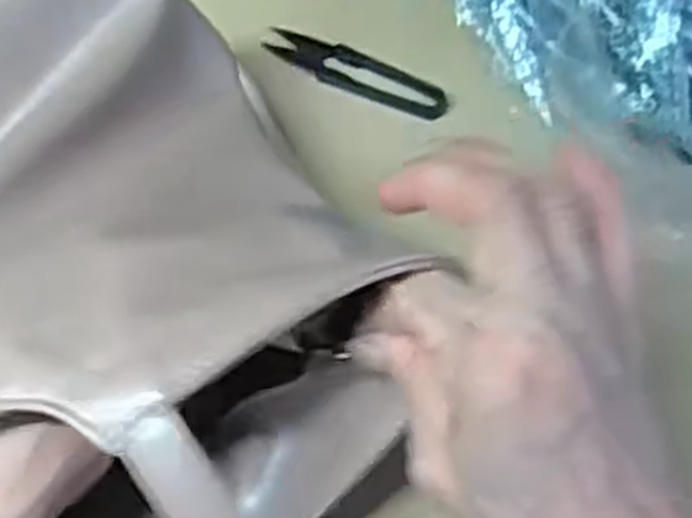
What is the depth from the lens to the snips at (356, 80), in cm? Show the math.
Opposite edges: (266, 39), (449, 111)
Physical size parallel to the image plane ≈ 10.1 cm
Size in the image = √((449 - 266)² + (111 - 39)²) = 197 px
Focal length ≈ 980 px
Depth = focal length × physical size / size in the image = 980 × 10.1 / 197 = 50.2 cm
